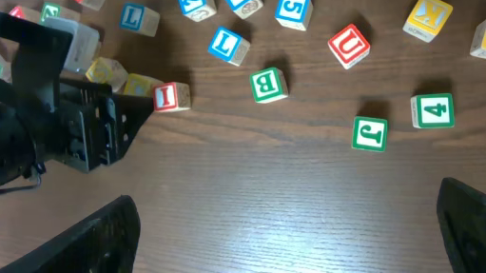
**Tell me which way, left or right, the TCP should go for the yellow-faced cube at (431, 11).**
right

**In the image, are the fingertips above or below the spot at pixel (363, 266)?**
above

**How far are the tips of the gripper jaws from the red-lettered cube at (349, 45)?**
9.1 inches

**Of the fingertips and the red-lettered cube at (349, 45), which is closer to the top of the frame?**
the red-lettered cube at (349, 45)

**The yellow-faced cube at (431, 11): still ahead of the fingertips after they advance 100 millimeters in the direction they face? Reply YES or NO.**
YES

